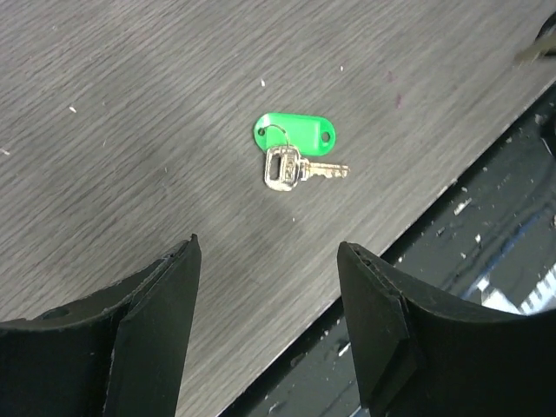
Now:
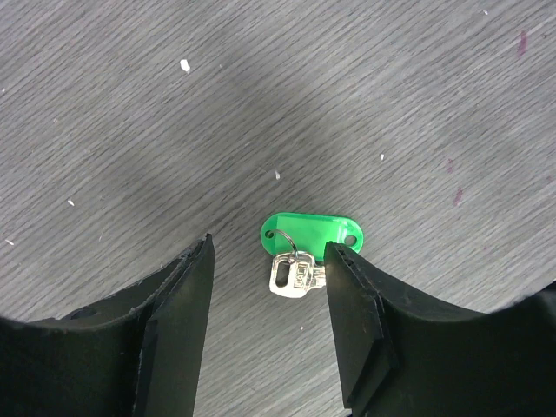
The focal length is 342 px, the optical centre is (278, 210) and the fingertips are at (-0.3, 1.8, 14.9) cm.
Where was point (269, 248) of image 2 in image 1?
[262, 145]
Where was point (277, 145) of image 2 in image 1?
[261, 56]
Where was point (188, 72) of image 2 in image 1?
out of view
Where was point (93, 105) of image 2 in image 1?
[93, 15]
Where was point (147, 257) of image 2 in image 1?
[151, 160]
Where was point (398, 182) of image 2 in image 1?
[355, 88]
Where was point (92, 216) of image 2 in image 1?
[95, 122]
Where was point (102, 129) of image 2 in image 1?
[103, 37]
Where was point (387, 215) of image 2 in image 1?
[350, 116]
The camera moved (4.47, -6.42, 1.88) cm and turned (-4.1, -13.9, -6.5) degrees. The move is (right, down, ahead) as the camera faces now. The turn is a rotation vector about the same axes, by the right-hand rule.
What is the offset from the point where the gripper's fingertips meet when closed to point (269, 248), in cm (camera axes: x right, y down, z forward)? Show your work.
In image 1: (262, 145)
Lens distortion: small
With the camera's turn undone = (262, 145) rotated by (4.1, 13.9, 6.5) degrees = (355, 121)
Shift in y = 121 - 248 = -127 px
Pixels from centre = 121 - 210 = -89 px
Depth = (focal length * move down - pixels from centre * move ahead) / shift = (342 * (-6.42) - (-89) * 1.88) / (-127) = (-2195.64 - (-167.32)) / (-127) = -2028.32 / (-127) = 16.0 cm
Right of the camera = (x - centre x) * depth / focal length = (269 - 278) * 16.0 / 342 = -0.4 cm
Down from the camera = (y - centre y) * depth / focal length = (248 - 210) * 16.0 / 342 = 1.8 cm
From the fingertips = (right, down, depth) - fingertips = (-0.4, 1.8, 16.0) - (-0.3, 1.8, 14.9) = (-0.1, 0.0, 1.1) cm
Between the fingers? maybe
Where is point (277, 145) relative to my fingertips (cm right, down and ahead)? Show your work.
In image 1: (261, 56)
Lens distortion: small
With the camera's turn undone = (261, 56) rotated by (4.1, 13.9, 6.5) degrees = (366, 25)
Shift in y = 25 - 145 = -120 px
Pixels from centre = 25 - 210 = -185 px
Depth = (focal length * move down - pixels from centre * move ahead) / shift = (342 * (-6.42) - (-185) * 1.88) / (-120) = (-2195.64 - (-347.8)) / (-120) = -1847.84 / (-120) = 15.4 cm
Right of the camera = (x - centre x) * depth / focal length = (277 - 278) * 15.4 / 342 = 0.0 cm
Down from the camera = (y - centre y) * depth / focal length = (145 - 210) * 15.4 / 342 = -2.9 cm
From the fingertips = (right, down, depth) - fingertips = (0.0, -2.9, 15.4) - (-0.3, 1.8, 14.9) = (0.3, -4.7, 0.5) cm
Between the fingers? no
